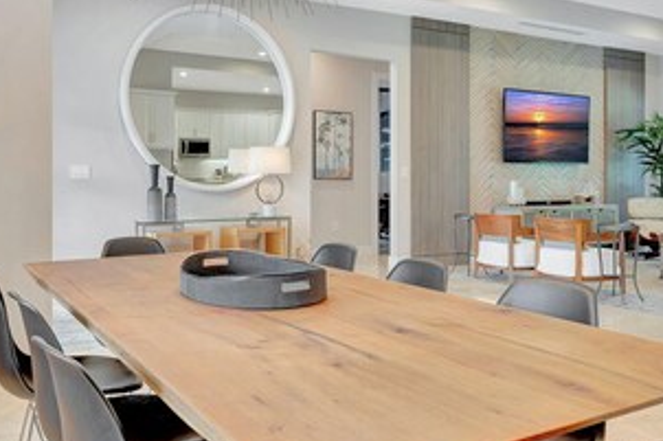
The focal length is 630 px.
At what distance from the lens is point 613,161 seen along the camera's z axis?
881 cm

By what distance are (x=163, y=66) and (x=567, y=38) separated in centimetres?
527

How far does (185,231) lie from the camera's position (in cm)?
511

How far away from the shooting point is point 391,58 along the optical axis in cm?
652

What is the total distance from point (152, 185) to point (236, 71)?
1.32 metres

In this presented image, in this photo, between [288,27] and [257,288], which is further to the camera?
[288,27]

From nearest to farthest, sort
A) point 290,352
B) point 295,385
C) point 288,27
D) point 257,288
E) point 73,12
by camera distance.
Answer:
point 295,385
point 290,352
point 257,288
point 73,12
point 288,27

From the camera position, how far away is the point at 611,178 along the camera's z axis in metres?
8.82

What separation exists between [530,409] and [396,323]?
22.4 inches

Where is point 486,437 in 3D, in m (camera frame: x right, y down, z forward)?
(0.20, 0.29, 0.88)

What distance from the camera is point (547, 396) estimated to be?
1060mm

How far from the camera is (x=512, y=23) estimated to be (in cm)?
701

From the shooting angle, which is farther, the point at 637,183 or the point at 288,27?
the point at 637,183

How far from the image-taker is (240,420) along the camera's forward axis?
2.98ft

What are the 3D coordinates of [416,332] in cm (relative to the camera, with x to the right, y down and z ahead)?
(18, 25, 146)

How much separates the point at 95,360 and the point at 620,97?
836 centimetres

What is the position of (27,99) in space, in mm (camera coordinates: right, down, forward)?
(-1543, -612, 3042)

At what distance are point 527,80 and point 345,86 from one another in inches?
90.9

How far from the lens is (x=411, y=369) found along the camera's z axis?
46.7 inches

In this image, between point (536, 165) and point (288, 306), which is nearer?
point (288, 306)

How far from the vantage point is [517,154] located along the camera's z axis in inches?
303

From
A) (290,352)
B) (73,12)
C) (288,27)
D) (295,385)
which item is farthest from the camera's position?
(288,27)

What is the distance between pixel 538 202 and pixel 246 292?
6849 millimetres
